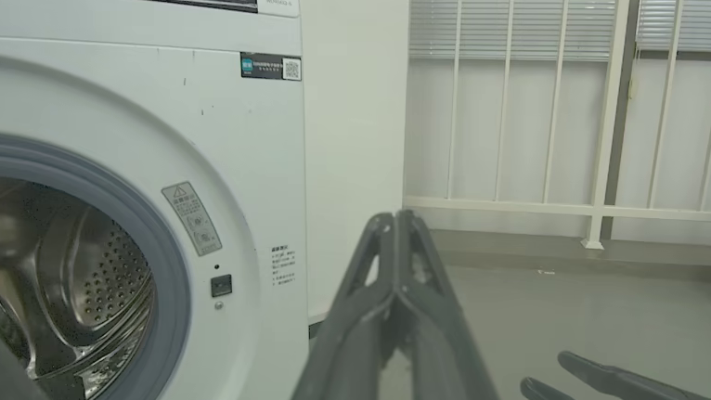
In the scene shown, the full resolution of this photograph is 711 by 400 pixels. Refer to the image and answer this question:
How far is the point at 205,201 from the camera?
19.06 inches

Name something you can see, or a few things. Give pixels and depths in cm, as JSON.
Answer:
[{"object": "big white front-loading washing machine", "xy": [249, 138], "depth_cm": 47.8}]

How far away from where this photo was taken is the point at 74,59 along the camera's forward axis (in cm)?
38.9

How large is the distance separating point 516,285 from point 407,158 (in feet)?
2.251

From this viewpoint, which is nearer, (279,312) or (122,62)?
(122,62)

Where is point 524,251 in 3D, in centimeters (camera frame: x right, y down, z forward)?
(68.9, 21.0, 180.8)

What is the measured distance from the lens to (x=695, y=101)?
1.565 meters

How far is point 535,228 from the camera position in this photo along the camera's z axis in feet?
6.278

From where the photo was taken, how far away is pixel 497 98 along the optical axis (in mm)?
1783

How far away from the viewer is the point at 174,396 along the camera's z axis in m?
0.509

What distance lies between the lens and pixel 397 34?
126.0cm

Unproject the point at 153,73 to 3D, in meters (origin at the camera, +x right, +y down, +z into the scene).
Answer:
(-0.178, -0.112, 0.422)

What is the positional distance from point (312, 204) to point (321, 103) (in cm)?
26.3

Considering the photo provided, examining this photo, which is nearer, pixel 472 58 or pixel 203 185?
pixel 203 185

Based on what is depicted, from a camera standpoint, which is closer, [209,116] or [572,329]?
[209,116]

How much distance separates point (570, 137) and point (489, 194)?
0.401 m

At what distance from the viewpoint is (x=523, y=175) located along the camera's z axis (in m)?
1.841

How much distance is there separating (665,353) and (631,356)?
99 mm
